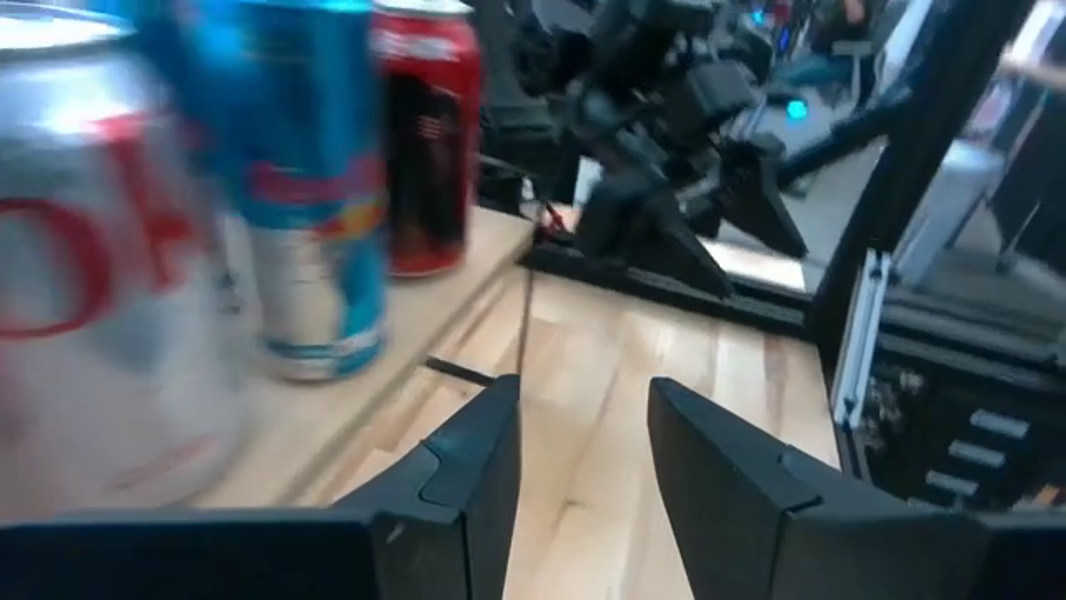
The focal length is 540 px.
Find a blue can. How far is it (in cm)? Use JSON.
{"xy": [305, 90], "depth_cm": 15.3}
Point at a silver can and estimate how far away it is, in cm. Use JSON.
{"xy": [120, 394], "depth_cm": 13.0}
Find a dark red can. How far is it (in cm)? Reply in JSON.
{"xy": [423, 34], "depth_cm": 20.6}
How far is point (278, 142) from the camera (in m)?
0.157
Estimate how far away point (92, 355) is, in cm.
12.2
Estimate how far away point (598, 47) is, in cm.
37.9
